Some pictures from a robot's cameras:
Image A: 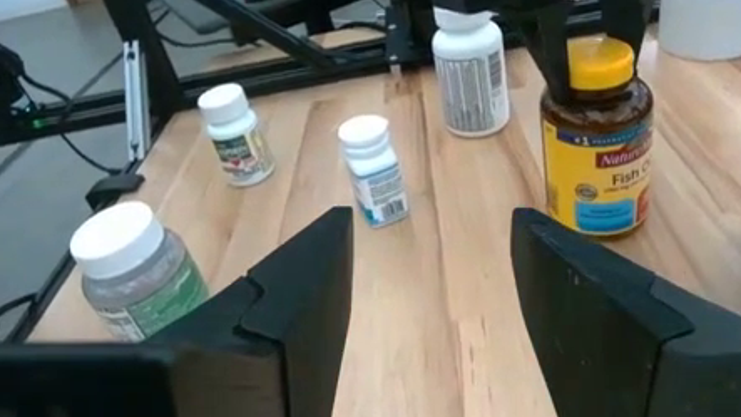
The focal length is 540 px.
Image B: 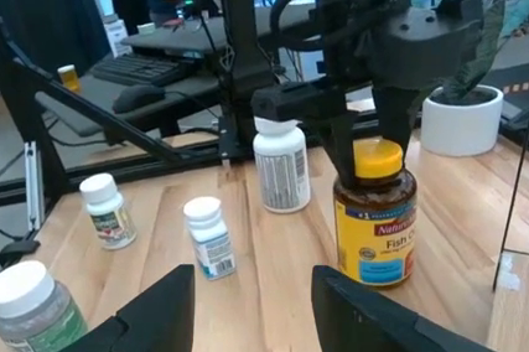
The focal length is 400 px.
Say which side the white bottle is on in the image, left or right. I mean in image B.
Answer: left
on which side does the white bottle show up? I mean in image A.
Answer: left
